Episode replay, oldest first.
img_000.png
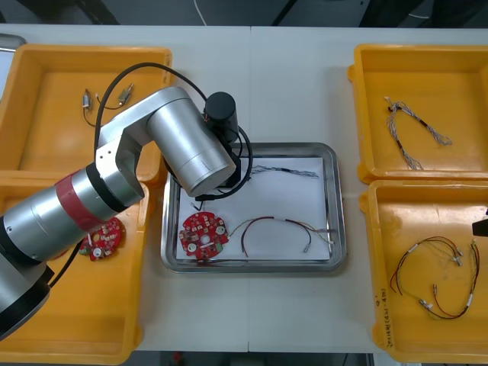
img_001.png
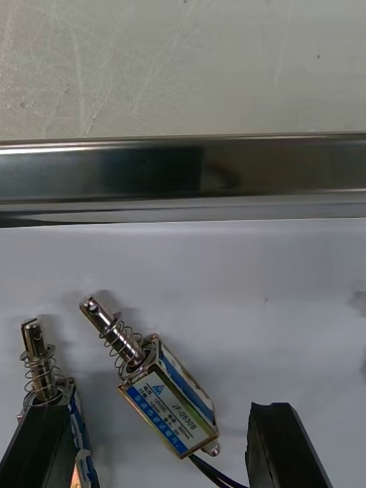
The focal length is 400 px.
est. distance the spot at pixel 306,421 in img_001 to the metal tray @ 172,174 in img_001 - 0.098 m
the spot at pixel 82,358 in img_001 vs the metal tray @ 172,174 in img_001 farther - the spot at pixel 82,358 in img_001
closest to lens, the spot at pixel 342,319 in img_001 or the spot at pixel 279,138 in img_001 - the spot at pixel 279,138 in img_001
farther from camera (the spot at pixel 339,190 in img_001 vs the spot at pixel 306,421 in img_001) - the spot at pixel 306,421 in img_001
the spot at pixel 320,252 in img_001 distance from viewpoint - 0.116 m
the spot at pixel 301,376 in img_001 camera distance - 0.126 m
